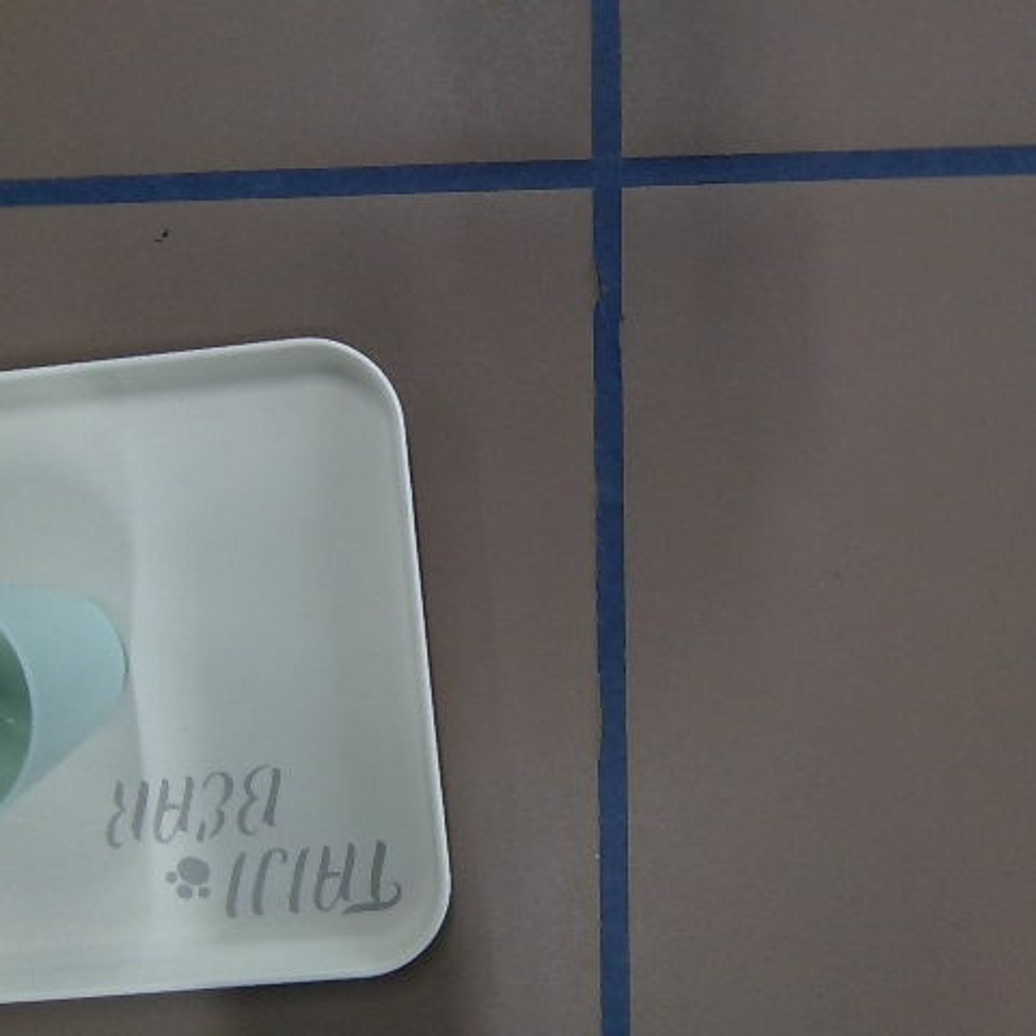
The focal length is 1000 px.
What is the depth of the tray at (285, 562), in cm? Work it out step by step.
Physical span ≈ 22.4 cm
Opposite edges: (87, 365), (133, 992)
Span in pixels = sqrt((133 - 87)^2 + (992 - 365)^2) = 629 px
Depth = focal length * physical span / span in pixels = 1000 * 22.4 / 629 = 35.6 cm
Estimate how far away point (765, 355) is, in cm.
34.8
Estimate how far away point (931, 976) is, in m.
0.349
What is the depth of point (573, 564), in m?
0.351
